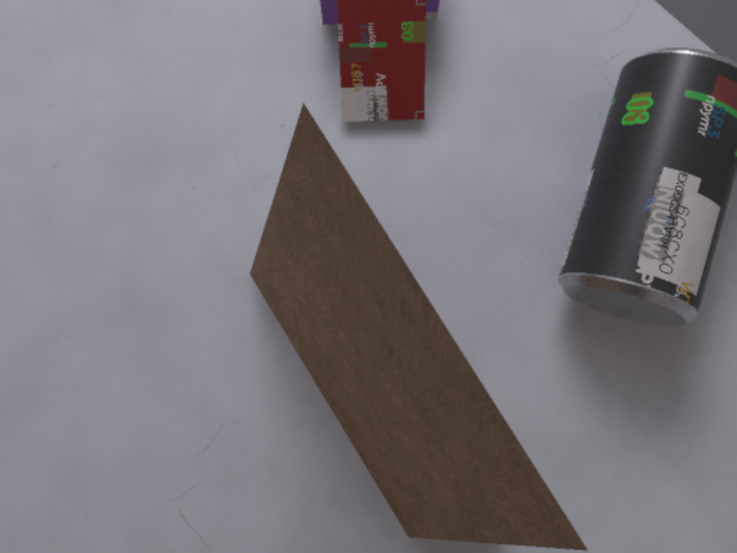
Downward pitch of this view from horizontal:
81°
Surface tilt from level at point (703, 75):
5°
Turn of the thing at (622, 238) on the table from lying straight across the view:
71°
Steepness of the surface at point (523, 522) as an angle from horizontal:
74°
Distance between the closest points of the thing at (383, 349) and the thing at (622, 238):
78 millimeters
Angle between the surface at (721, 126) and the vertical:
68°
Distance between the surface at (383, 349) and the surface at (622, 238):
133 millimeters
